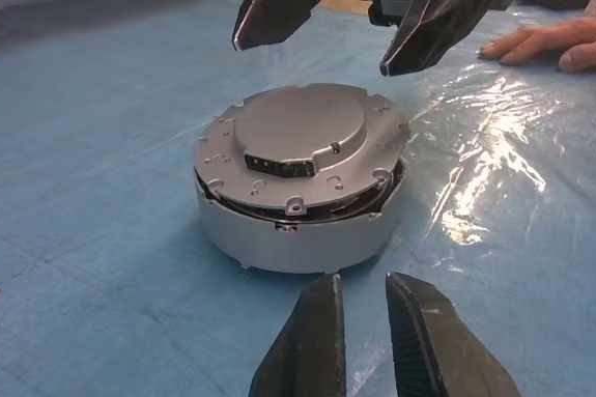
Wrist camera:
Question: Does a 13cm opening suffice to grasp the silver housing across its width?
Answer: Yes.

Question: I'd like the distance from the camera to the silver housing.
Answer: ~14.7cm.

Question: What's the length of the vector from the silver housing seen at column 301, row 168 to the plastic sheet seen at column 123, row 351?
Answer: ~8.8cm.

